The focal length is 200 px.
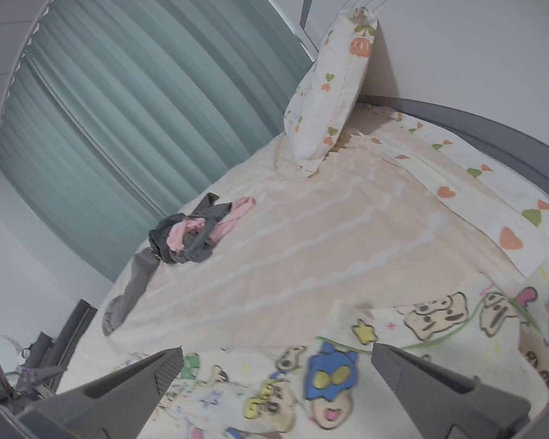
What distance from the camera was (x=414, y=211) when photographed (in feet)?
0.671

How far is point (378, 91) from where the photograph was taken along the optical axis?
0.531 metres

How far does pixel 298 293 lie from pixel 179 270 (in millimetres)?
410

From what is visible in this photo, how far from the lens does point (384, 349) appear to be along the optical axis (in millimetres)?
72

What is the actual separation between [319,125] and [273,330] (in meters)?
0.442

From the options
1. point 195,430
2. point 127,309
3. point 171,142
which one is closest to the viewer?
point 195,430

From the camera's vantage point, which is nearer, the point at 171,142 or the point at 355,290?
the point at 355,290

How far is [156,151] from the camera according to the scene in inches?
56.32

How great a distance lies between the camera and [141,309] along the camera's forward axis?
0.486 meters

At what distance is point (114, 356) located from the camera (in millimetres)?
379

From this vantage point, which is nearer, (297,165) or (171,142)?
(297,165)

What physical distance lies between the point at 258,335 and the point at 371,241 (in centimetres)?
16.9

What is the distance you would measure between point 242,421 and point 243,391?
0.96 inches

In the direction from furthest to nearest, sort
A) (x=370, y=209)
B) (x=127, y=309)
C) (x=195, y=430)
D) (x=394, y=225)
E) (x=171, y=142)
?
1. (x=171, y=142)
2. (x=127, y=309)
3. (x=370, y=209)
4. (x=394, y=225)
5. (x=195, y=430)

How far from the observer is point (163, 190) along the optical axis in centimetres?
160.6

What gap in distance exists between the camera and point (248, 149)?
4.802 ft

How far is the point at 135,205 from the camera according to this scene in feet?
5.420

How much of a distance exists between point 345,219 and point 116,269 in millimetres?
2835

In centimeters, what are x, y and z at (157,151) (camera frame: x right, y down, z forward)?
(-91.1, -55.4, 143.4)

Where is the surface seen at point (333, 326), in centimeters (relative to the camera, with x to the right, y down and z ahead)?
(4.8, 8.5, 14.4)

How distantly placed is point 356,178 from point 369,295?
0.713 feet

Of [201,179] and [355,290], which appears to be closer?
[355,290]

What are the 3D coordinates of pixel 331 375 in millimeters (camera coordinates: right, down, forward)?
(37, 98, 101)
